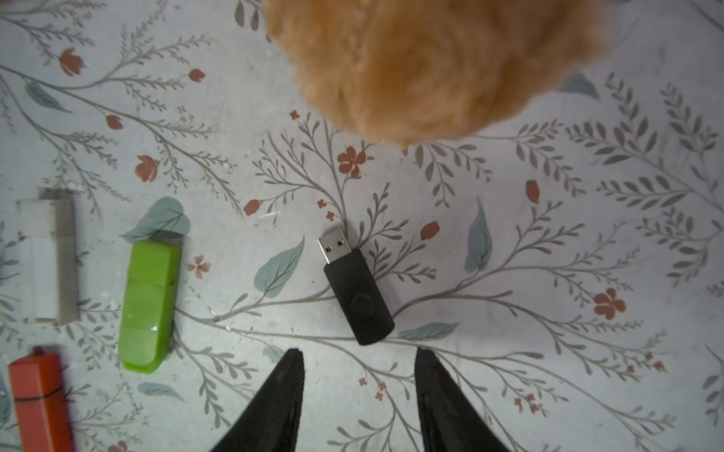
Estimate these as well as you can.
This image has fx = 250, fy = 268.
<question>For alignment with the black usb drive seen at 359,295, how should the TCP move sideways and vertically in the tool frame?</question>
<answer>left: 0.1 cm, up: 0.9 cm</answer>
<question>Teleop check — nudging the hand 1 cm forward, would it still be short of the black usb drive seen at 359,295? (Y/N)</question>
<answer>Y</answer>
